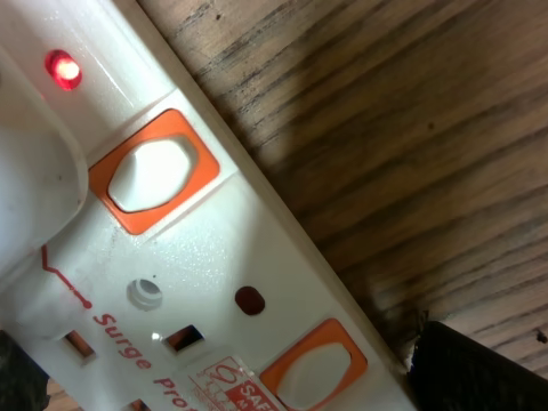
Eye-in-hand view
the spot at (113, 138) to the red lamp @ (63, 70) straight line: 14 mm
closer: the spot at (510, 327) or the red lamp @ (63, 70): The red lamp @ (63, 70)
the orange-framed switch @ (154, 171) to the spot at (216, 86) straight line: 28 mm
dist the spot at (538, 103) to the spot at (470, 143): 15 mm
